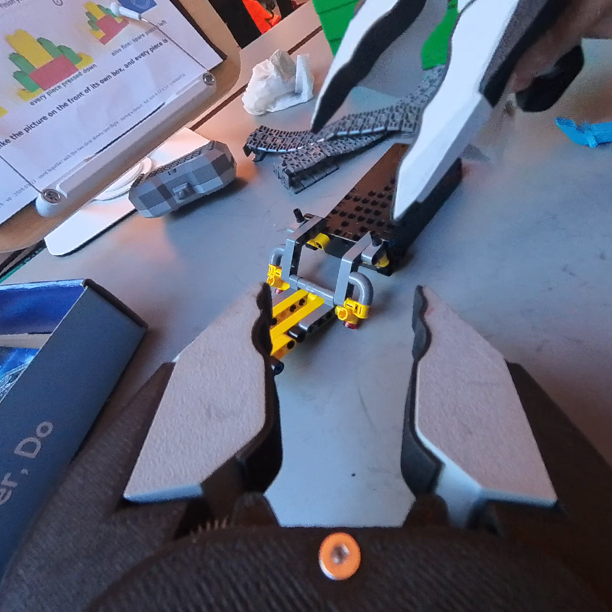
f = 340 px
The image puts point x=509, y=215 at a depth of 0.214 metres.
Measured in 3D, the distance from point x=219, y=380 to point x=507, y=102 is 0.339 metres.
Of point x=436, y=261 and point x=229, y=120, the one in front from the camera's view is point x=436, y=261.
